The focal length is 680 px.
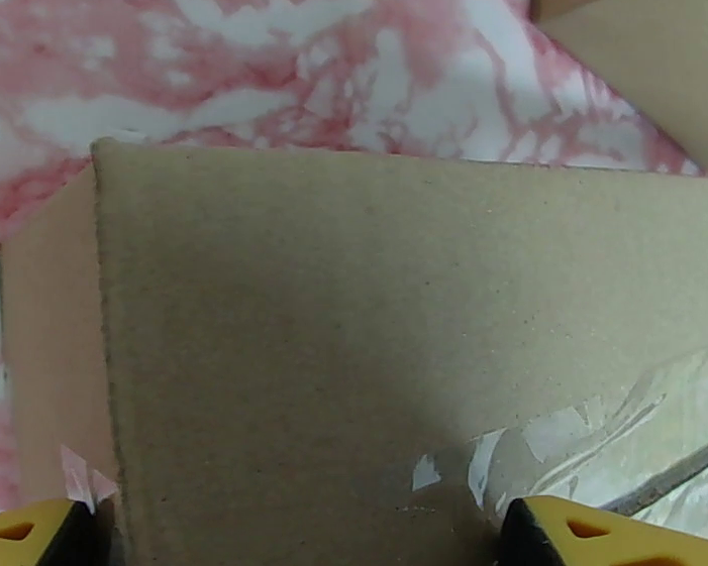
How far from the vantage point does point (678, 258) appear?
0.13 m

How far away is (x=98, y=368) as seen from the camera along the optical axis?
0.241ft

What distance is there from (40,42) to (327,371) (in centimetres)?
19.1

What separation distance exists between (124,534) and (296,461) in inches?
0.89

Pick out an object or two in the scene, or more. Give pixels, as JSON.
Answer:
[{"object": "clear tape", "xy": [579, 427]}]

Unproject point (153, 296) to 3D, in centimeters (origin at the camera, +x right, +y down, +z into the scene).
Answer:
(-2.2, 0.2, 7.4)

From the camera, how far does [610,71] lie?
0.37 metres

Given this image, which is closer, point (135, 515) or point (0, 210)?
point (135, 515)

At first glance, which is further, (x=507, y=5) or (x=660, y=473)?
(x=507, y=5)

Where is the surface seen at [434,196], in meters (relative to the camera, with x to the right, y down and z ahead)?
(0.012, -0.012, 0.097)

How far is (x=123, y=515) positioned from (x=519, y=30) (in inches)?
13.53

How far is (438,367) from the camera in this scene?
0.309ft

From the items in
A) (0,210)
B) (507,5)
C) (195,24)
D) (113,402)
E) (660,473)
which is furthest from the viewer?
(507,5)

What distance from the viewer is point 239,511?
77 mm

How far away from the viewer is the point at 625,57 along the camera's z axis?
35.1 cm

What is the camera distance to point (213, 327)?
3.05 inches

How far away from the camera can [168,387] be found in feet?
0.24

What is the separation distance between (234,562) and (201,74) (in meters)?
0.21
